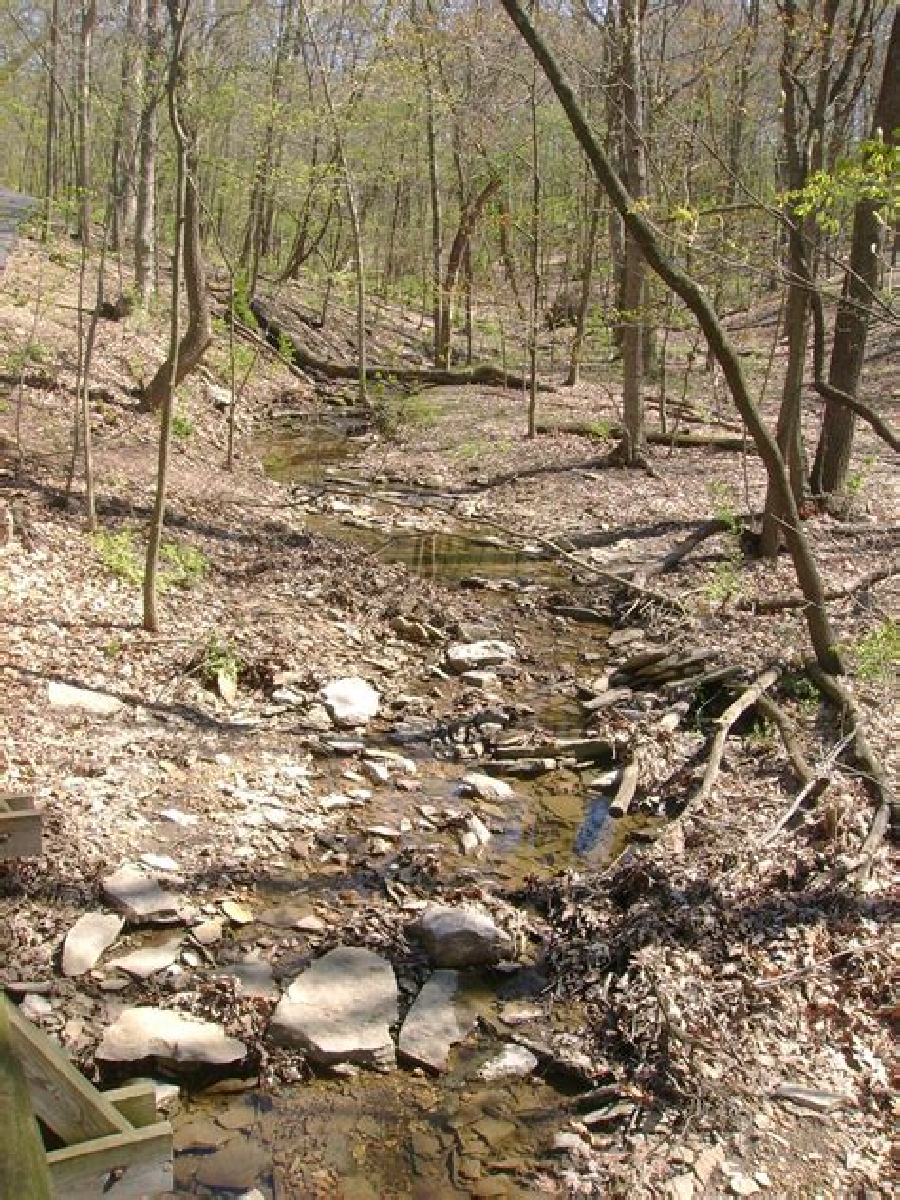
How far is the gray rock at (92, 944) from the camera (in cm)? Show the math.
Endpoints: (113, 913), (64, 976)
True size ≈ 34.9 cm
Size in pixels = sqrt((113 - 64)^2 + (976 - 913)^2) = 80 px
Focal length ≈ 1050 px
Distance from the camera = focal length * true size / size in pixels = 1050 * 34.9 / 80 = 458.1 cm
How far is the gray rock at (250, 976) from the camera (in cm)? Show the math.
Endpoints: (221, 972), (273, 972)
True size ≈ 23.0 cm
Size in pixels = 273 - 221 = 52 px
Distance from the camera = focal length * true size / size in pixels = 1050 * 23.0 / 52 = 464.4 cm
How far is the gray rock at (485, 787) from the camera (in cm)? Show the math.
Endpoints: (462, 777), (513, 799)
True size ≈ 35.7 cm
Size in pixels = sqrt((513 - 462)^2 + (799 - 777)^2) = 56 px
Distance from the camera = focal length * true size / size in pixels = 1050 * 35.7 / 56 = 669.4 cm
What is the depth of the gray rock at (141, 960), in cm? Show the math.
Endpoints: (114, 970), (182, 938)
True size ≈ 33.0 cm
Size in pixels = sqrt((182 - 114)^2 + (970 - 938)^2) = 75 px
Distance from the camera = focal length * true size / size in pixels = 1050 * 33.0 / 75 = 462.0 cm
